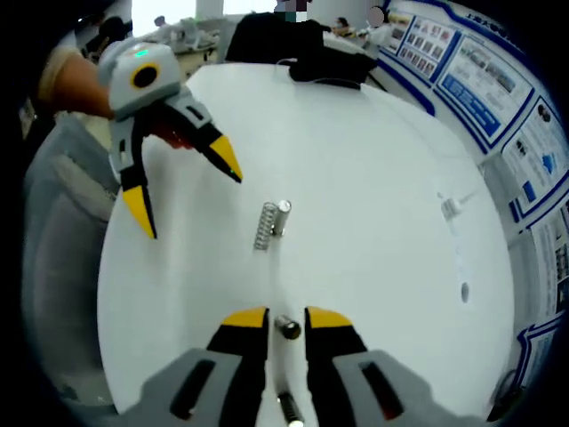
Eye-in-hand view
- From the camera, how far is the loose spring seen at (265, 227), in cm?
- 20.9 centimeters.
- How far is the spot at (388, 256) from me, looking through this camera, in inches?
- 8.7 inches.
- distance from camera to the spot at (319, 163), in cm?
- 26.9 centimeters.
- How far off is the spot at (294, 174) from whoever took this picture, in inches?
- 9.9 inches.
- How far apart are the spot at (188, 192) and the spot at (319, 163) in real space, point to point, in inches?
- 7.5 inches.
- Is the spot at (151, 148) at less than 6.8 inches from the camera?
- No.
